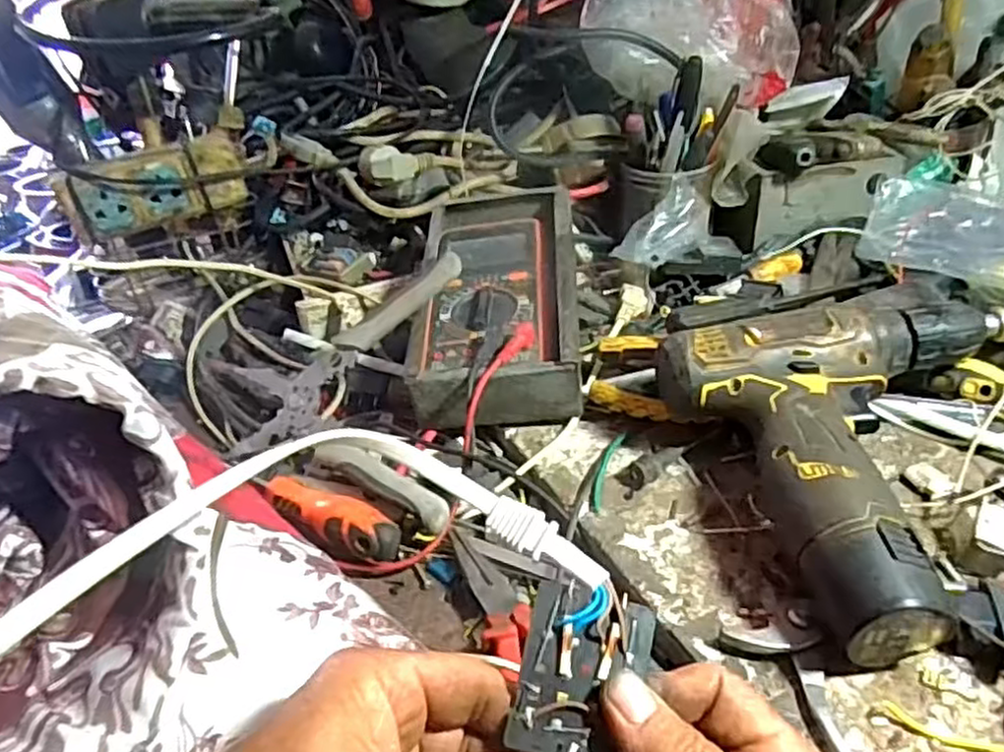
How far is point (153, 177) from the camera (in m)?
0.568
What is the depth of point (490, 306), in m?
0.487
